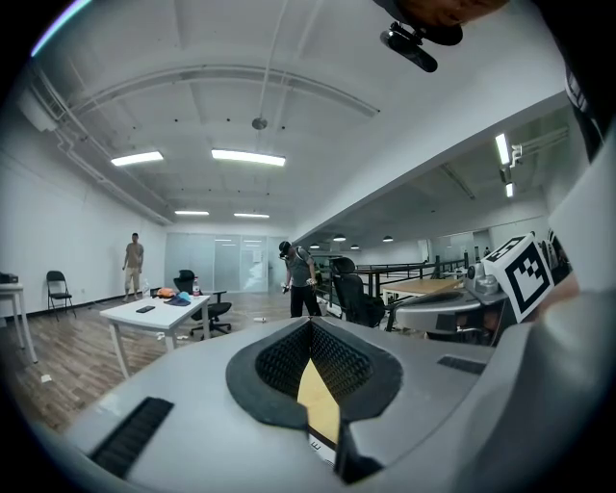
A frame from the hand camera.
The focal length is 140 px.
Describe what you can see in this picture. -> A fisheye view past a grey gripper with dark textured fingers shows a white-walled room with a wood-look floor, tables, chairs, ceiling lights and a few people.
Which of these is closer to the viewer: the point at column 268, row 208 or the person at column 297, row 278? -> the person at column 297, row 278
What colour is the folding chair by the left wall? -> Black
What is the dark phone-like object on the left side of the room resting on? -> It is resting on a white table.
